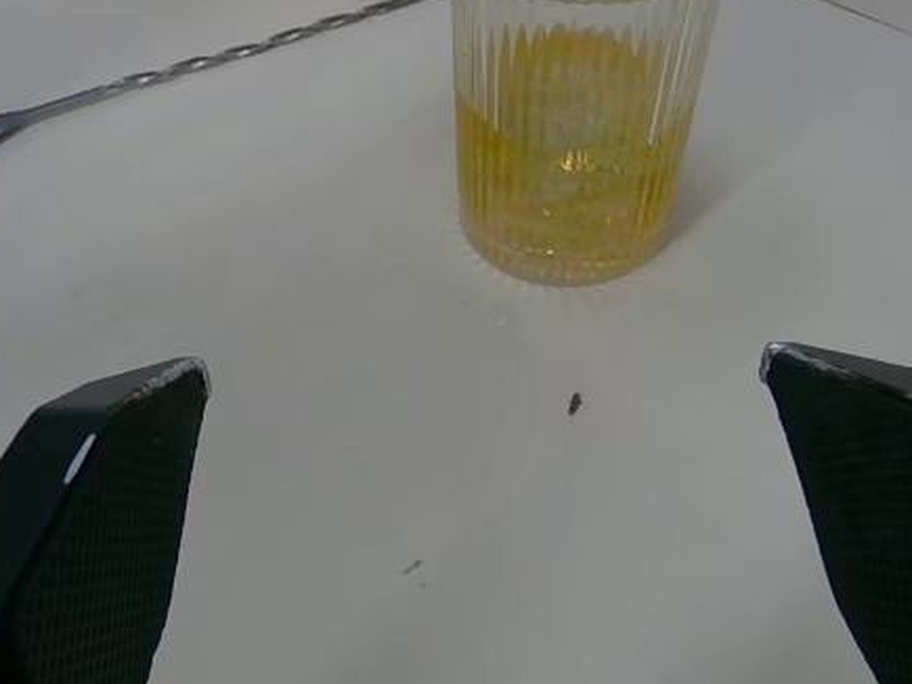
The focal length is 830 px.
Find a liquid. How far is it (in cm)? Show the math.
Pixel: (569, 152)
Edges: (460, 154), (680, 154)
Span in pixels = 680 - 460 = 220 px
True span ≈ 6.2 cm
Distance = focal length × true span / span in pixels = 830 × 6.2 / 220 = 23.4 cm
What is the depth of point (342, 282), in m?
0.26
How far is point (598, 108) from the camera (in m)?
0.20
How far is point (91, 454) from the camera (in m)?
0.07
